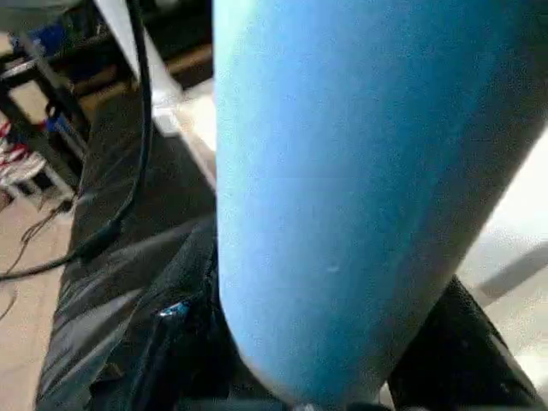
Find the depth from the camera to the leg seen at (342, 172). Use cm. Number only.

4.5

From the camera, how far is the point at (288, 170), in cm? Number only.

4.8

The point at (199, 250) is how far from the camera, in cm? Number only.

8.3

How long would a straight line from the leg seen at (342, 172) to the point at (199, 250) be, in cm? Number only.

4.9

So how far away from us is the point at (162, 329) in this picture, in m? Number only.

0.064

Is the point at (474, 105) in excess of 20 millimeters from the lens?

Yes

